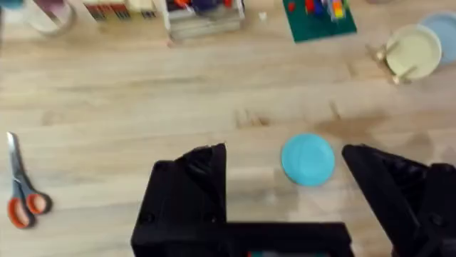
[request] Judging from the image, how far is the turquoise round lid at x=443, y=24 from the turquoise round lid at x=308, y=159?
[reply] 15.8 inches
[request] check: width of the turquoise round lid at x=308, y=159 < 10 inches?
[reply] yes
